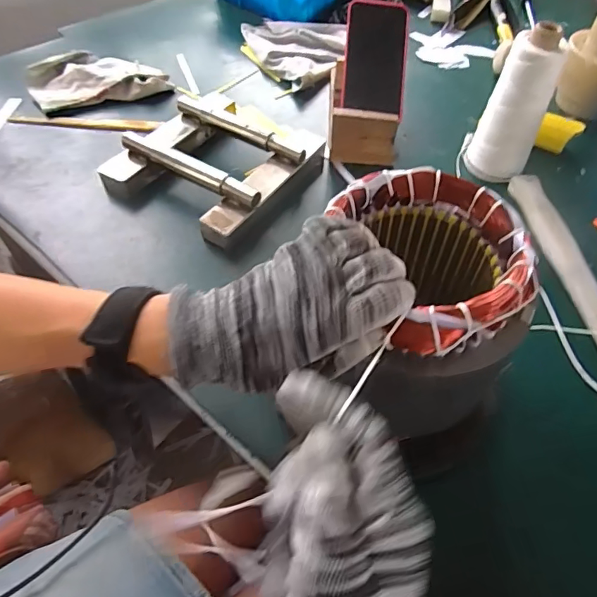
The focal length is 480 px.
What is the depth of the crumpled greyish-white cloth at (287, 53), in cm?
74.7
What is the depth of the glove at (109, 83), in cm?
65.1
